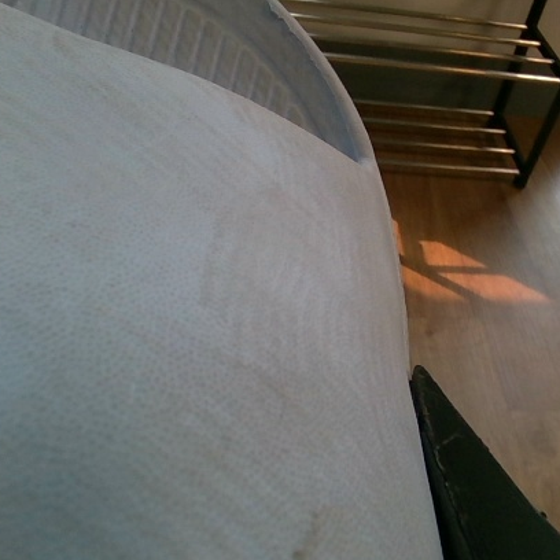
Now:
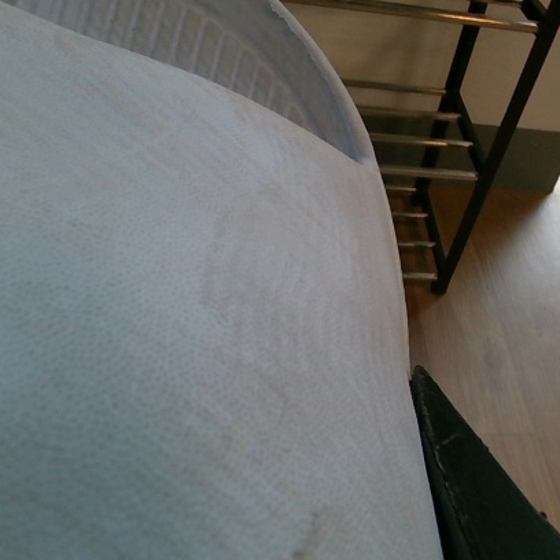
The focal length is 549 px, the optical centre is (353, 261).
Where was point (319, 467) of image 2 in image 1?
moved
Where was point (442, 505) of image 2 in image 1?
on the gripper
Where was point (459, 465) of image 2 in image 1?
on the gripper
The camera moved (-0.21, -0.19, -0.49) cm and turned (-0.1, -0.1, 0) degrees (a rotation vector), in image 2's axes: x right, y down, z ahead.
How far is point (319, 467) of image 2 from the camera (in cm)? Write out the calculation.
In image 1: it moved, so can't triangulate
Estimated depth ~ 6.2 cm
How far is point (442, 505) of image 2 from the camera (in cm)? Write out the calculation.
In image 1: it moves with the camera, so can't triangulate
Estimated depth ~ 6.7 cm
